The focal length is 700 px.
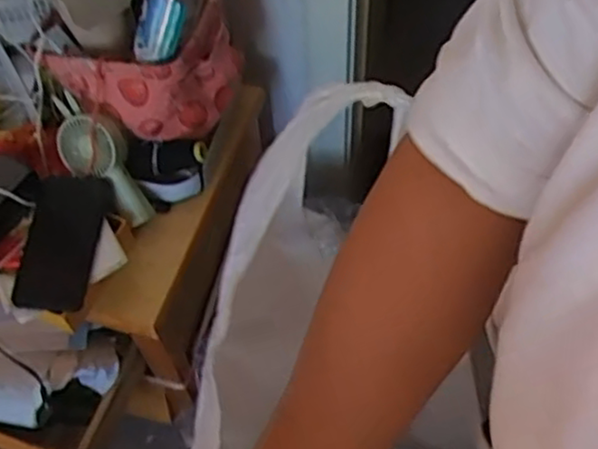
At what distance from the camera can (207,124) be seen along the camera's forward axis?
0.886 meters

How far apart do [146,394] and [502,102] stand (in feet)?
3.006

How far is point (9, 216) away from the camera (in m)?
0.806

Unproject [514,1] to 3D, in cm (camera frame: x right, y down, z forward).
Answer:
(8.0, -8.3, 26.1)

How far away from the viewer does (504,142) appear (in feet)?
0.930

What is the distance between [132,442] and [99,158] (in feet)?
1.986

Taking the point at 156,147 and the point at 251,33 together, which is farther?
the point at 251,33

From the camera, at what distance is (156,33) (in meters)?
0.764

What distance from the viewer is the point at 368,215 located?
1.092 ft

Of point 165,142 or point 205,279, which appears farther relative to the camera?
point 205,279

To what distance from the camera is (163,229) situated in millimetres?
870

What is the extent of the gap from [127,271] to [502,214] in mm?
596

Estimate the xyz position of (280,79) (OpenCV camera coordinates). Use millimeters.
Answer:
(-28, -225, 1095)

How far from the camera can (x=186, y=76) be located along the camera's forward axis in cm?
80.7

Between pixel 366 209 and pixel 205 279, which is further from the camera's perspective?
pixel 205 279

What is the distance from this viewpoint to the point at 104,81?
31.56 inches

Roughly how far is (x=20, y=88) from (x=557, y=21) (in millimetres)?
798

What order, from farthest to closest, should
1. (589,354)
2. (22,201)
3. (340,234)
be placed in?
(340,234) → (22,201) → (589,354)

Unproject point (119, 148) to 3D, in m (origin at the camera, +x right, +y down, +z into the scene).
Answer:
(-0.208, -0.089, 0.823)

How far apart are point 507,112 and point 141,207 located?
0.636 metres

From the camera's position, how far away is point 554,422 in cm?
24.4

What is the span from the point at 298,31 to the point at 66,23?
0.368 metres

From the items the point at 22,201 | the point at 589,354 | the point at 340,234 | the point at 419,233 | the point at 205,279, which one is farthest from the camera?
the point at 340,234
